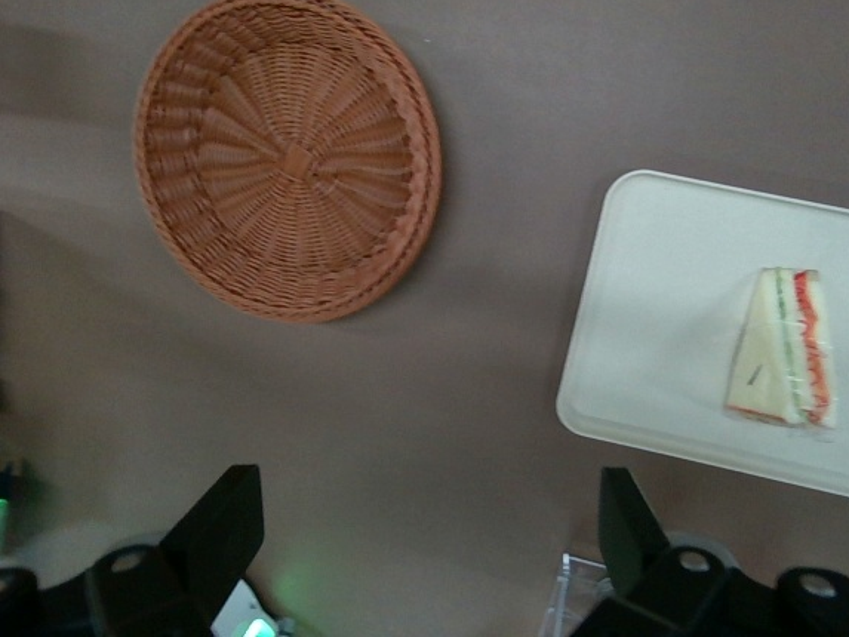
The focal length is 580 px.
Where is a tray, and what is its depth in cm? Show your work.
Pixel: (683, 245)
Edges: (747, 471), (806, 202)
Span in pixels = √((806 - 747)² + (471 - 202)²) = 275 px
Real span ≈ 26.7 cm
Distance from the camera = focal length · real span / span in pixels = 580 · 26.7 / 275 = 56.3 cm
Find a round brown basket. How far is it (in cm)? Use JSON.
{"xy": [288, 151], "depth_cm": 55.1}
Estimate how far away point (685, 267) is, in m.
0.536
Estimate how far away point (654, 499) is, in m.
0.595
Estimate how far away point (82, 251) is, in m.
0.626
